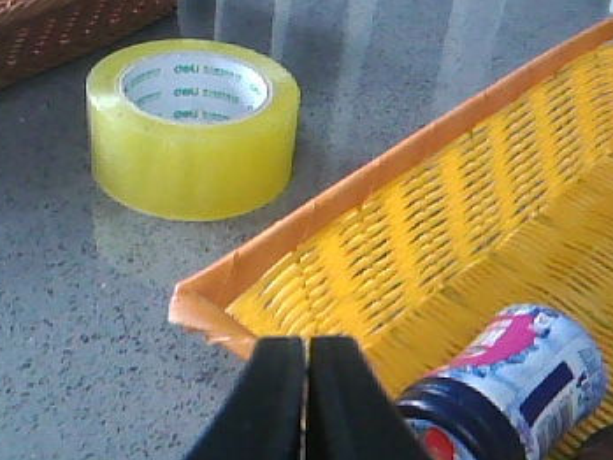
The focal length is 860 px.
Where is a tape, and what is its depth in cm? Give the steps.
Pixel: (183, 129)
Edges: (91, 123), (294, 136)
Span in pixels = √((294 - 91)² + (136 - 123)²) = 203 px
Real span ≈ 10.5 cm
Distance = focal length × real span / span in pixels = 860 × 10.5 / 203 = 44.5 cm
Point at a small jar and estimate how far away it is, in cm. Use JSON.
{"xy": [489, 411], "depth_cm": 27.3}
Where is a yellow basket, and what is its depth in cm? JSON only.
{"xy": [547, 192], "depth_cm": 45.9}
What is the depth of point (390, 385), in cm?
34.5
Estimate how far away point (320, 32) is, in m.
0.641
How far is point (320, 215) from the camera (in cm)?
32.3
